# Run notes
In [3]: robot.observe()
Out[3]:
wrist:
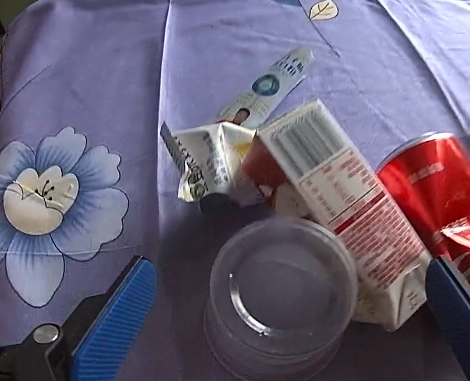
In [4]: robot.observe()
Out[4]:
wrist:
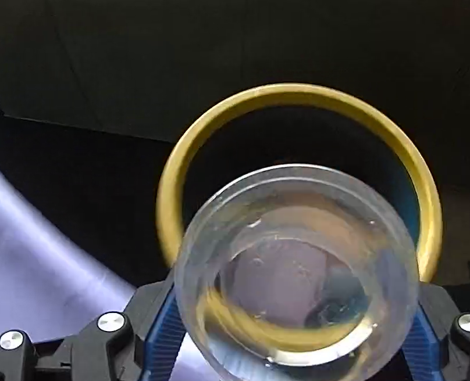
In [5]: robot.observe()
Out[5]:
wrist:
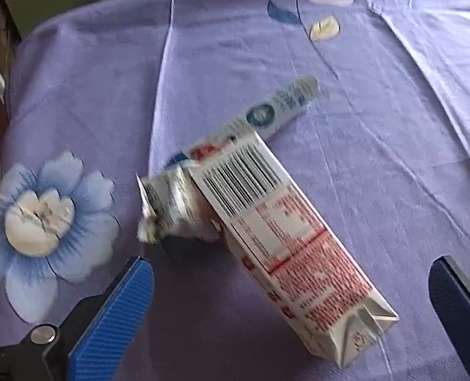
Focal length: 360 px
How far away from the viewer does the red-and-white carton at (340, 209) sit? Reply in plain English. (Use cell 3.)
Close to 0.153 meters.
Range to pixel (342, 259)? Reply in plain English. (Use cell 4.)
0.078 meters, roughly.
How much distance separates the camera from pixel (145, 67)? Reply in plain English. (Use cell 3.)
0.301 meters from the camera.
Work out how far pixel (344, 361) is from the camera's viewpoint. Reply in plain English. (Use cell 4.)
About 0.076 meters from the camera.
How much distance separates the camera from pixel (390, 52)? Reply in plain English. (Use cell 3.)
About 0.303 meters.
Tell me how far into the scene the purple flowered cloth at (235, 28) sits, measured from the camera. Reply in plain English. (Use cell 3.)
Around 0.325 meters.
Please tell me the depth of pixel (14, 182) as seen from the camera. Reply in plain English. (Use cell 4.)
It's 0.987 meters away.
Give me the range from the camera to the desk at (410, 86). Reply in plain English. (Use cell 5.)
0.284 meters from the camera.
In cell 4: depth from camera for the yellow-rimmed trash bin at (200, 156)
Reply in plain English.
0.305 meters.
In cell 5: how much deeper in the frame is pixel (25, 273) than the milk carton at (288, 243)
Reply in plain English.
My estimate is 0.075 meters.
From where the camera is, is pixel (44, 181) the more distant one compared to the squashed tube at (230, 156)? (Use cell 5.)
Yes.
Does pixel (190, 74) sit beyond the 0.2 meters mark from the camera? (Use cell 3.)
Yes.
